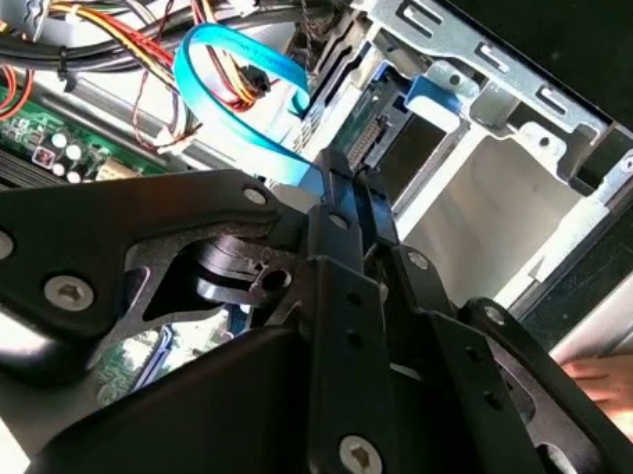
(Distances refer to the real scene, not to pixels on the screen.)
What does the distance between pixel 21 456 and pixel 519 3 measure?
0.456 ft

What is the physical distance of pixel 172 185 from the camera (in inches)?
4.07

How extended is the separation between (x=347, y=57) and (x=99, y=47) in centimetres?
12.2

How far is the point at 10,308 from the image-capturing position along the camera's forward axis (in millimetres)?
65

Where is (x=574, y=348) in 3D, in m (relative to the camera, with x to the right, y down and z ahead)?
(0.196, 0.085, 0.419)

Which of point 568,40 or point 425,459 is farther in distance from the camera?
point 568,40

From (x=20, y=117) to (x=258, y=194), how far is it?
244mm

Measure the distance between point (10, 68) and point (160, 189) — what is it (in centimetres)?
22.6

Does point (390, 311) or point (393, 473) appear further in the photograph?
point (390, 311)

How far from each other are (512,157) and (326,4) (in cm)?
11.1

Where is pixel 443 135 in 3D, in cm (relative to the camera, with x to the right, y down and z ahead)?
(4.0, -3.2, 17.3)

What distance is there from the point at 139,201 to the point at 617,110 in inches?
5.05

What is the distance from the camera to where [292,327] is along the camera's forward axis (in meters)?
0.094

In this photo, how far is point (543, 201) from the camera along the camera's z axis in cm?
20.9

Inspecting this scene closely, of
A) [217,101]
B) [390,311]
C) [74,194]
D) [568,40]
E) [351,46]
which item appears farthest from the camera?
[351,46]

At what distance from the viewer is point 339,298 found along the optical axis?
9.2cm

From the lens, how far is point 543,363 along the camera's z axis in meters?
0.114

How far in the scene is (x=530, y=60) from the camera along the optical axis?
0.466 feet

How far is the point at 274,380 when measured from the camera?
8.1cm

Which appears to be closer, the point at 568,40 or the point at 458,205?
the point at 568,40

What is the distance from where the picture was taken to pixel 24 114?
0.299 meters

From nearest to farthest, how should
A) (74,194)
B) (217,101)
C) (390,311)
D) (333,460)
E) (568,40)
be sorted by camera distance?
(333,460) → (74,194) → (390,311) → (568,40) → (217,101)

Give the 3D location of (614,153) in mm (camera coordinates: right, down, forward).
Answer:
(87, -25, 161)
